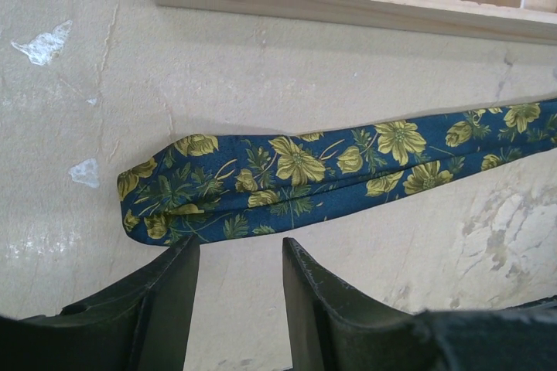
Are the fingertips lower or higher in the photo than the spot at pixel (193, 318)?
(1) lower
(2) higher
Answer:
2
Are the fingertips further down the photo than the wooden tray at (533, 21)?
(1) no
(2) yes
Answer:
2
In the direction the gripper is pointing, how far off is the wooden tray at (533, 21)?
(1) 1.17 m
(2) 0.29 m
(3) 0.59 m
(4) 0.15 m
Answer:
4
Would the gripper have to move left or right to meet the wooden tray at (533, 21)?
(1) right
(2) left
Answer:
1
